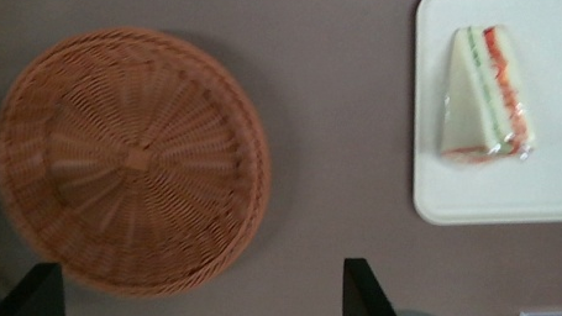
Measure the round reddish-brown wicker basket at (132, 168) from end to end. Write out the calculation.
Real size ≈ 28.9 cm
Opposite edges: (33, 62), (232, 261)
Apparent size = √((232 − 33)² + (261 − 62)²) = 281 px
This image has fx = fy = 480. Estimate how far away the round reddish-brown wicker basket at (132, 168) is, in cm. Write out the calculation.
Distance from the camera = focal length × real size ÷ apparent size = 480 × 28.9 ÷ 281 = 49.4 cm
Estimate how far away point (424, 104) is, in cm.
52.3
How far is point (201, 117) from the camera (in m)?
0.52
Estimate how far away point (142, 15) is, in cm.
52.0
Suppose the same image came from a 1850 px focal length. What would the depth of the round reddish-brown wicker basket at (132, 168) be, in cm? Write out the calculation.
Distance from the camera = focal length × real size ÷ apparent size = 1850 × 28.9 ÷ 281 = 190.3 cm
